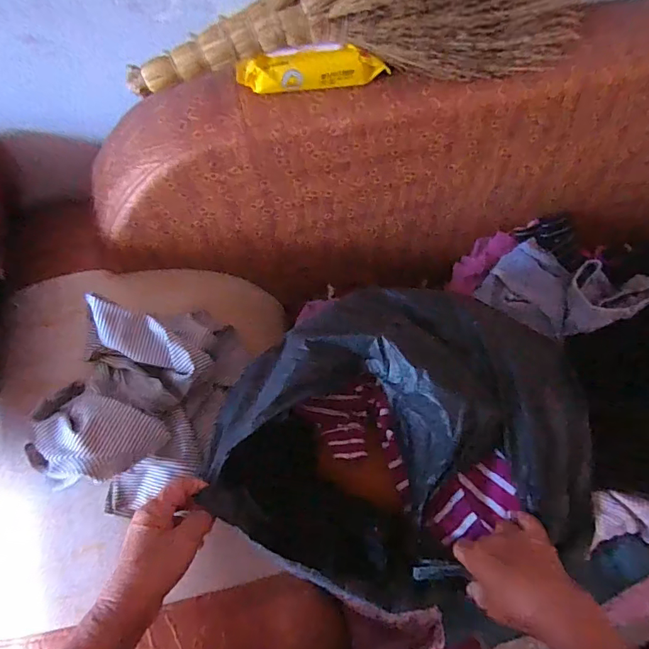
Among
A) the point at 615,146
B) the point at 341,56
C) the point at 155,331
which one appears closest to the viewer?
the point at 341,56

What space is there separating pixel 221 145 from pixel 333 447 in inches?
14.93

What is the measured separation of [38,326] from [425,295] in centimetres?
54.4

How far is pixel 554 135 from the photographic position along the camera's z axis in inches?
25.05

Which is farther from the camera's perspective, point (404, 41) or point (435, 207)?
point (435, 207)

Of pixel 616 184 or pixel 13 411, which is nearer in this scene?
pixel 13 411

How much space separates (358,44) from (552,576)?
1.844 ft

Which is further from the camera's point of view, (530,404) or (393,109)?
(393,109)

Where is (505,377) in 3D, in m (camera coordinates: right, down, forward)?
(0.199, 0.058, 0.510)

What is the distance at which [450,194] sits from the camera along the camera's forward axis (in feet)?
2.260

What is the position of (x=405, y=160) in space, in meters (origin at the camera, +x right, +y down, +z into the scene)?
(0.109, -0.220, 0.620)

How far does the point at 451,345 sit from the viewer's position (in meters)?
0.539

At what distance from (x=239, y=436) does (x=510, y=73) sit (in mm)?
532

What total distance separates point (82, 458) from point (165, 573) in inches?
7.50

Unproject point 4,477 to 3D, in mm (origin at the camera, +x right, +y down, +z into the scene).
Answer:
(-408, 194, 590)

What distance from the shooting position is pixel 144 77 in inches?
19.70

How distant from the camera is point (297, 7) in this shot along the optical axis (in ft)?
1.593

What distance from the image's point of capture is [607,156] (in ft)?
2.285

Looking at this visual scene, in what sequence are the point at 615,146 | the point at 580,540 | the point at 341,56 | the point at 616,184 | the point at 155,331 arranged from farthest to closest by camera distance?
the point at 616,184, the point at 615,146, the point at 155,331, the point at 341,56, the point at 580,540

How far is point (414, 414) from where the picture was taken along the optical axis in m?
0.491

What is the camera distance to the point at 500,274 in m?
0.753

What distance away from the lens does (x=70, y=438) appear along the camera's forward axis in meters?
0.486

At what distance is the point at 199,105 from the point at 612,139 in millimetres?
580
